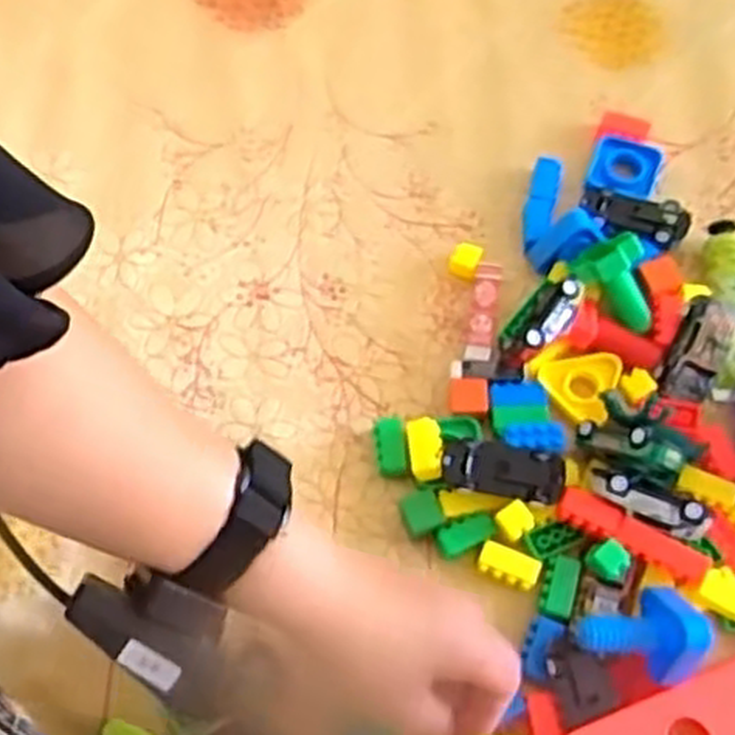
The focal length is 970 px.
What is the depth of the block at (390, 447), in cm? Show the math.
Endpoints: (386, 417), (394, 478)
Physical span ≈ 3.6 cm
Span in the image = √((394 − 386)² + (478 − 417)²) = 62 px
Depth = focal length × physical span ÷ span in the image = 970 × 3.6 ÷ 62 = 56.3 cm
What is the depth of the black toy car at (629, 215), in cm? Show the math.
Endpoints: (582, 196), (688, 232)
Physical span ≈ 7.1 cm
Span in the image = √((688 − 582)² + (232 − 196)²) = 112 px
Depth = focal length × physical span ÷ span in the image = 970 × 7.1 ÷ 112 = 61.5 cm
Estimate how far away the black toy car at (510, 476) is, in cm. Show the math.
Endpoints: (441, 458), (565, 483)
Physical span ≈ 7.0 cm
Span in the image = √((565 − 441)² + (483 − 458)²) = 126 px
Depth = focal length × physical span ÷ span in the image = 970 × 7.0 ÷ 126 = 53.9 cm
